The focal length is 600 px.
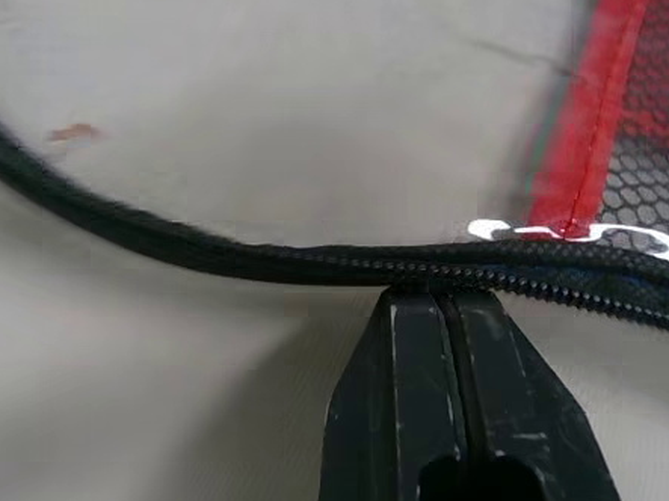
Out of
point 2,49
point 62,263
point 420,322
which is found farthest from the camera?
point 2,49

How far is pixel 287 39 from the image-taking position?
0.127 m

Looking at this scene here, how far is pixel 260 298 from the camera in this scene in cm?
9.4

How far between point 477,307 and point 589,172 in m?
0.041

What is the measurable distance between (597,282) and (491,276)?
1.6 centimetres

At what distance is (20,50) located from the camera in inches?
4.88

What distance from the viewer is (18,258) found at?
102 millimetres

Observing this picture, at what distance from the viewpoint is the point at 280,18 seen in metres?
0.131

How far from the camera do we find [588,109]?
111mm

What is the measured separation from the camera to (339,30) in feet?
0.424

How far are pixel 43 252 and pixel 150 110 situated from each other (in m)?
0.034

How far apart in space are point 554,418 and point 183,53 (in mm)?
103

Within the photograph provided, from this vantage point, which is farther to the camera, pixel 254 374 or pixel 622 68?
pixel 622 68

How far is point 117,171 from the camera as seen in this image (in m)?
0.110

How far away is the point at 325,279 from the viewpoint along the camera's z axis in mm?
91

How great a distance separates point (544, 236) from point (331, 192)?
0.038 meters

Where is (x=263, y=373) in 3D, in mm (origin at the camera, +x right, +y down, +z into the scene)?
(-11, 19, 91)

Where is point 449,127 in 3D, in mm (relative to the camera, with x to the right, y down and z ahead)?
(22, -24, 116)

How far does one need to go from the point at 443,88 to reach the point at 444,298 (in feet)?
0.184

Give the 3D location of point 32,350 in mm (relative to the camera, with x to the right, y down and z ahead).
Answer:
(-47, 16, 97)

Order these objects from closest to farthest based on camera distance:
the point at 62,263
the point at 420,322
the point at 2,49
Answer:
the point at 420,322 < the point at 62,263 < the point at 2,49

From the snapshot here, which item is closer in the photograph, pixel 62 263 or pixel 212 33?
pixel 62 263

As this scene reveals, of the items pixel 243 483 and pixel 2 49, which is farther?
pixel 2 49
